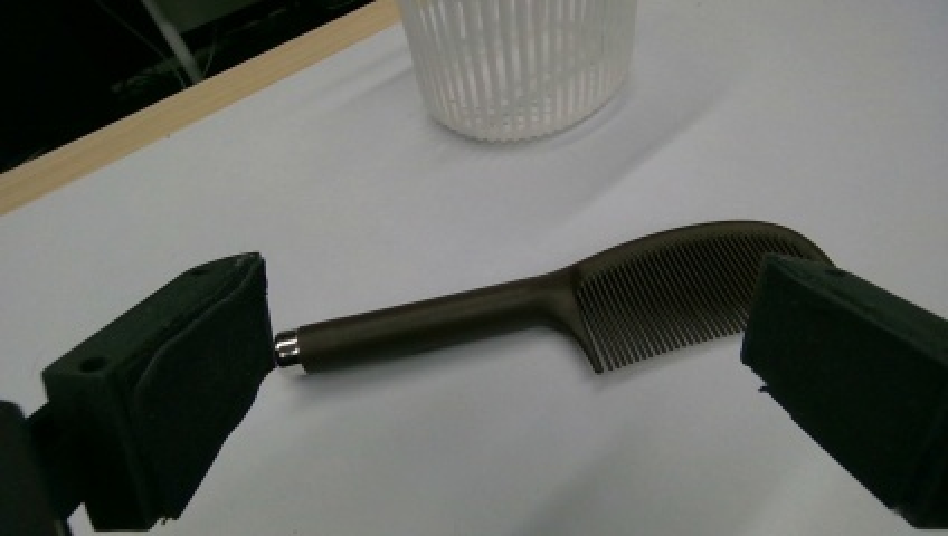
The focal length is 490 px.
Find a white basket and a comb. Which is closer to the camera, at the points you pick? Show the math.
White basket: at (522, 61), depth ≈ 22.2 cm
Comb: at (656, 295), depth ≈ 18.8 cm
Compare the depths: 18.8 < 22.2
Answer: comb
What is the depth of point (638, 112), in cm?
26.8
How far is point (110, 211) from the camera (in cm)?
27.0
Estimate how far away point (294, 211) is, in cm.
25.1
